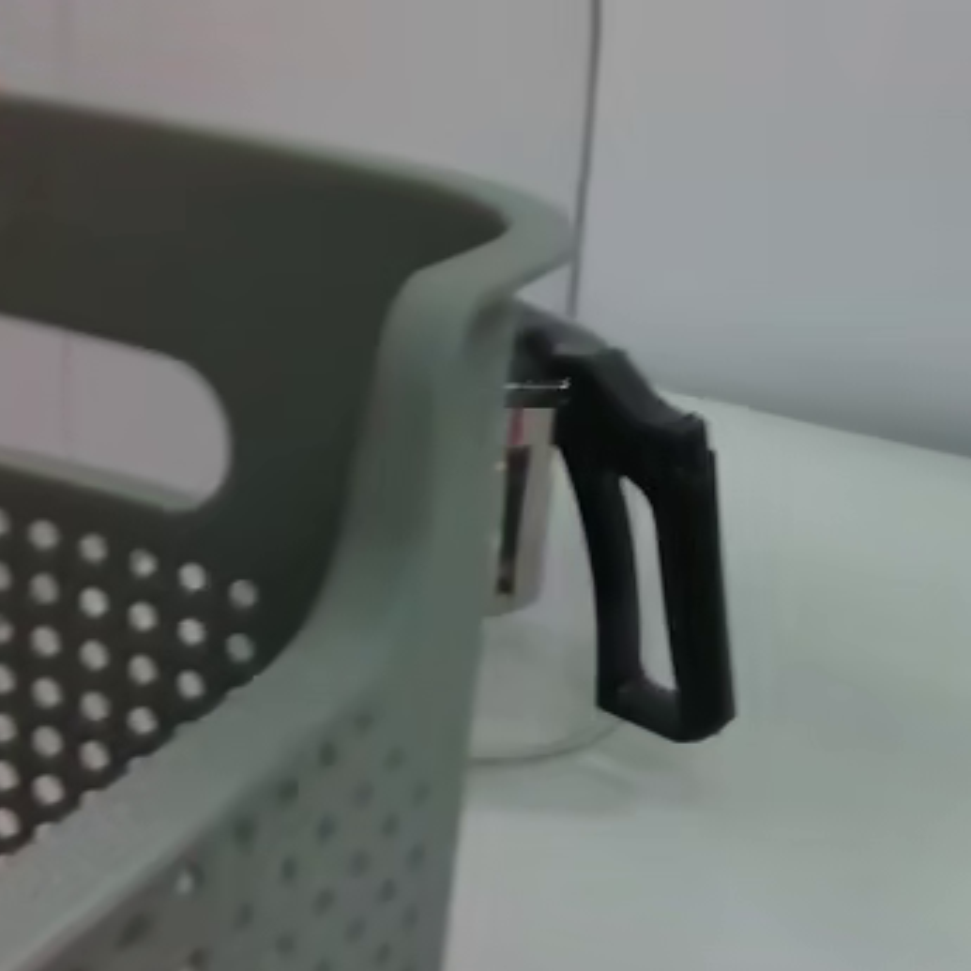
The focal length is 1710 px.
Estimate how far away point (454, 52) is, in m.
0.77
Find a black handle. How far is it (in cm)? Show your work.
Position in the image: (620, 434)
Endpoints: (603, 345), (692, 740)
Span in pixels = sqrt((692 - 603)^2 + (740 - 345)^2) = 405 px
Physical span: about 10.9 cm
Depth = focal length * physical span / span in pixels = 1710 * 10.9 / 405 = 46.0 cm
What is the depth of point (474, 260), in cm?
20.2
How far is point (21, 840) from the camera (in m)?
0.33
